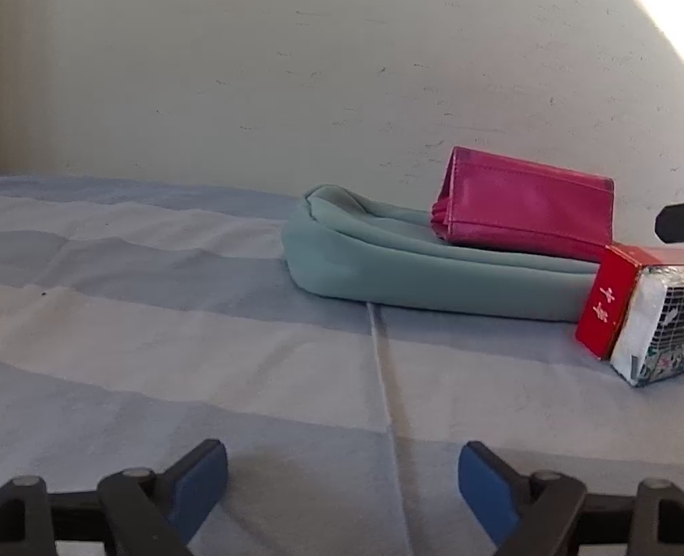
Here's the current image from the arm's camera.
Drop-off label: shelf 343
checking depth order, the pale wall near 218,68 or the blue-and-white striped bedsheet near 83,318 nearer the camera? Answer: The blue-and-white striped bedsheet.
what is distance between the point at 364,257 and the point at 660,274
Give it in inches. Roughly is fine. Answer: Approx. 6 inches.
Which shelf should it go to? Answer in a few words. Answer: Shelf 343
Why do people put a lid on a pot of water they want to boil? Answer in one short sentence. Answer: A lid traps heat so the water boils faster.
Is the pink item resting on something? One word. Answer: Yes
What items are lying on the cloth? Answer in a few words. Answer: Teal pouch, pink folded item, red-and-white box
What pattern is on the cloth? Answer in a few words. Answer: Wide pale stripes
